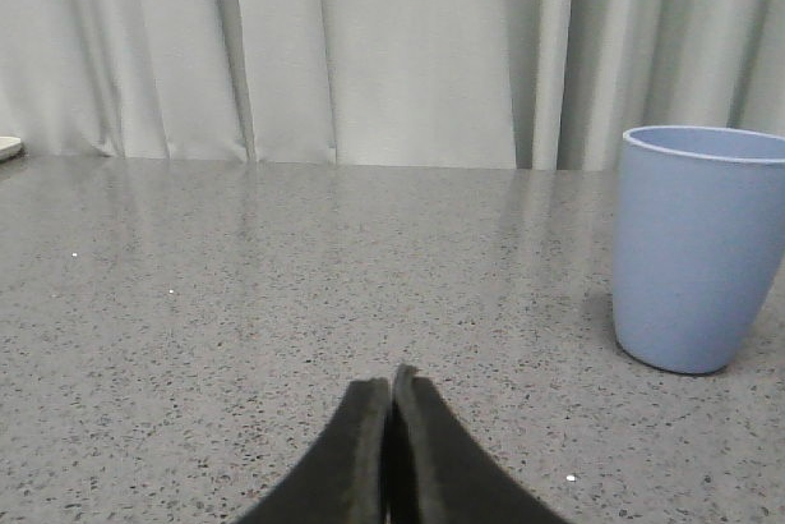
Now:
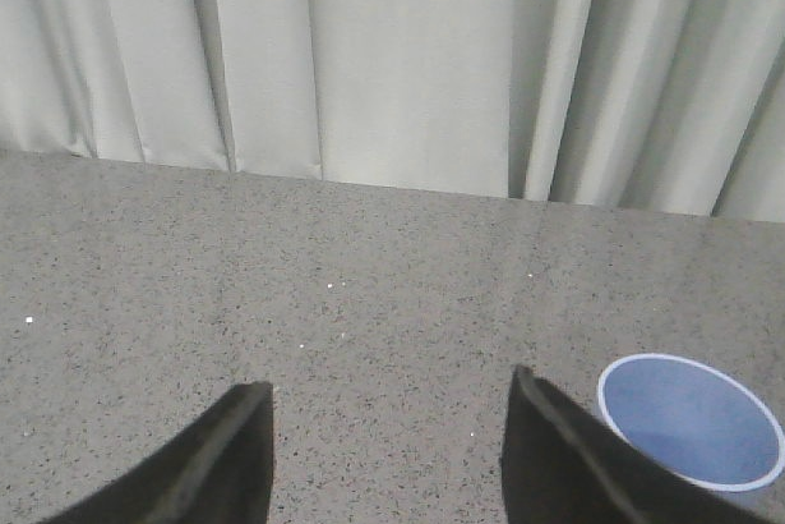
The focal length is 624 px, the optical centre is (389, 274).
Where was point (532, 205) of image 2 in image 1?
[541, 174]
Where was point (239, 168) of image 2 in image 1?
[257, 157]
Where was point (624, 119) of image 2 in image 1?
[619, 82]
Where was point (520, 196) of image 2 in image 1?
[528, 166]
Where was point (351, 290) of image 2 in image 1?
[371, 217]
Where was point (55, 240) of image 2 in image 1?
[83, 197]
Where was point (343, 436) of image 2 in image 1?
[373, 293]
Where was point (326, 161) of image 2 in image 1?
[340, 144]
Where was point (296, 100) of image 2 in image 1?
[310, 81]
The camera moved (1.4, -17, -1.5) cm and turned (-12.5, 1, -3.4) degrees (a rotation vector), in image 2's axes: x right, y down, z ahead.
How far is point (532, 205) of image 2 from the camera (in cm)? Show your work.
Same point in image 1: (541, 174)
Lens distortion: small
Corrected for the turn = (541, 174) rotated by (12.5, -1, 3.4) degrees = (548, 37)
Shift in y = 37 − 205 = -168 px
Pixels from centre = 37 − 274 = -237 px
Depth = (focal length × move down − pixels from centre × move ahead) ÷ shift = (624 × (-17) − (-237) × (-1.5)) ÷ (-168) = (-10608 − 355.5) ÷ (-168) = -10963.5 ÷ (-168) = 65.3 cm
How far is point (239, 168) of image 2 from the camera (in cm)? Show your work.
Same point in image 1: (257, 157)
Lens distortion: small
Corrected for the turn = (257, 157) rotated by (12.5, -1, 3.4) degrees = (248, -2)
Shift in y = -2 − 168 = -170 px
Pixels from centre = -2 − 274 = -276 px
Depth = (focal length × move down − pixels from centre × move ahead) ÷ shift = (624 × (-17) − (-276) × (-1.5)) ÷ (-170) = (-10608 − 414) ÷ (-170) = -11022 ÷ (-170) = 64.8 cm
